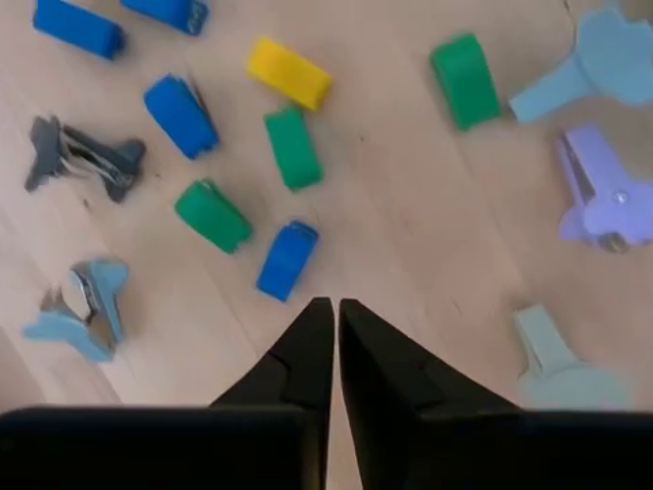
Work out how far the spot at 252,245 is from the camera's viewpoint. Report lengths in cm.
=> 23.2 centimetres
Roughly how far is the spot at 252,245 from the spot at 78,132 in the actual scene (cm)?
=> 11.2 centimetres
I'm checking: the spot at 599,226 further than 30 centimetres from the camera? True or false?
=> False
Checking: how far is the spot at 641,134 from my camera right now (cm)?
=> 20.3 centimetres
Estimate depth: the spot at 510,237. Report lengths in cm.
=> 21.7 centimetres
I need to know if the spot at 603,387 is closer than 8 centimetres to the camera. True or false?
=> False
